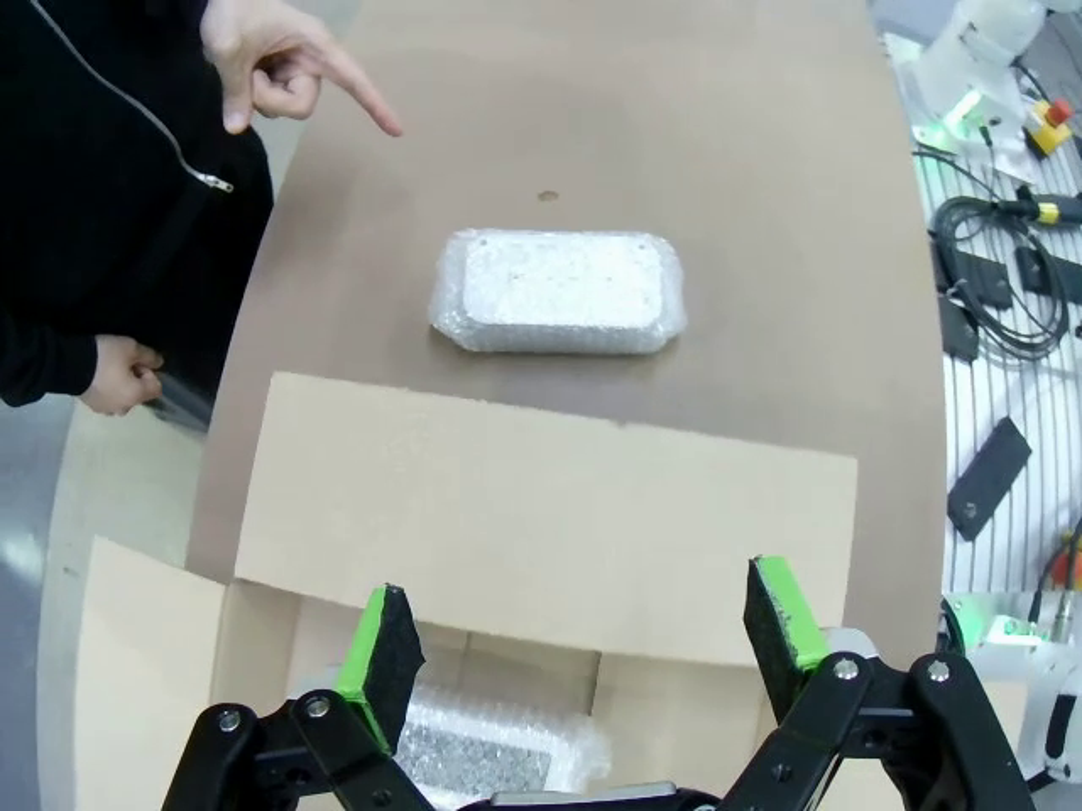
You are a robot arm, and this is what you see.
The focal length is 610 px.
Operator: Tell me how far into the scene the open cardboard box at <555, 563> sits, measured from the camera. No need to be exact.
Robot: 0.31 m
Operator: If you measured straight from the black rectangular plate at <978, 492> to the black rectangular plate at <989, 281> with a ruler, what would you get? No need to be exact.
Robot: 0.27 m
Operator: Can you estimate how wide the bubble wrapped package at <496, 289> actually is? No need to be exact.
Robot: 0.08 m
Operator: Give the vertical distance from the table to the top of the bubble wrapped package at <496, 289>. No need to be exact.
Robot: 0.05 m
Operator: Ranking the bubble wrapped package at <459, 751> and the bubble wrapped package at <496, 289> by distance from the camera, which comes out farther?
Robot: the bubble wrapped package at <496, 289>
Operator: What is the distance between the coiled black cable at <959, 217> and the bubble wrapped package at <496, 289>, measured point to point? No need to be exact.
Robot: 0.64 m
